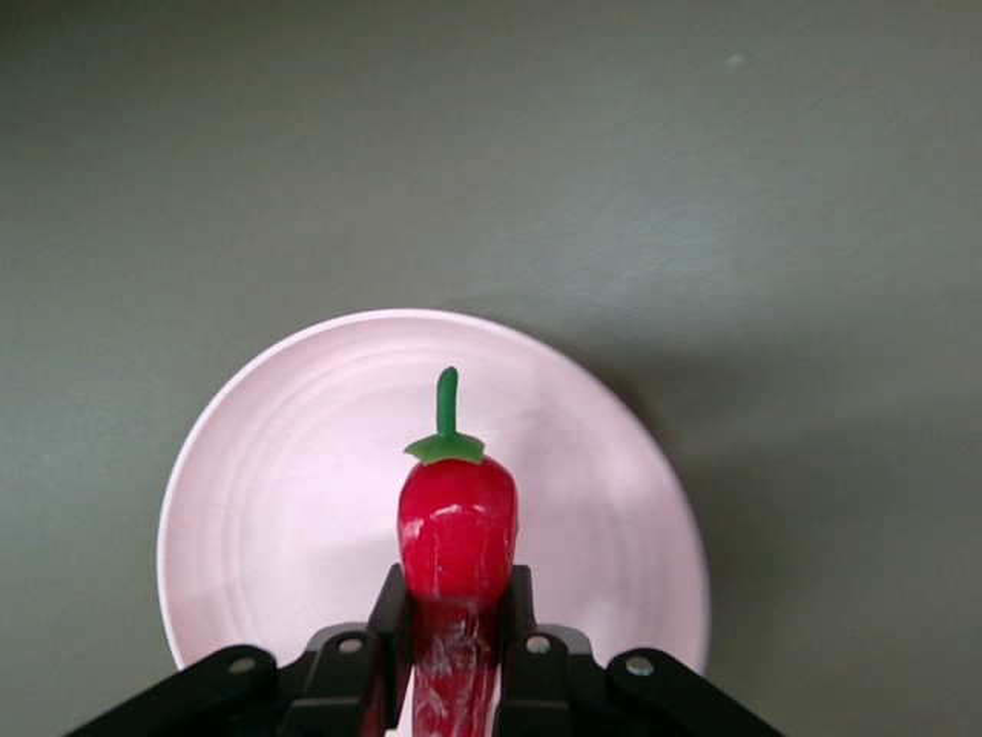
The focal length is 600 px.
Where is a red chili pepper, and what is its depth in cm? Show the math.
Pixel: (458, 505)
Edges: (401, 551), (513, 551)
Apparent size = 513 - 401 = 112 px
True size ≈ 2.6 cm
Depth = focal length · true size / apparent size = 600 · 2.6 / 112 = 13.9 cm
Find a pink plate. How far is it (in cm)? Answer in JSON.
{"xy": [278, 548], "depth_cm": 23.2}
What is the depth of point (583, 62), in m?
0.208
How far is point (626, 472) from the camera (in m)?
0.201
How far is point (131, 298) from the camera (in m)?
0.245
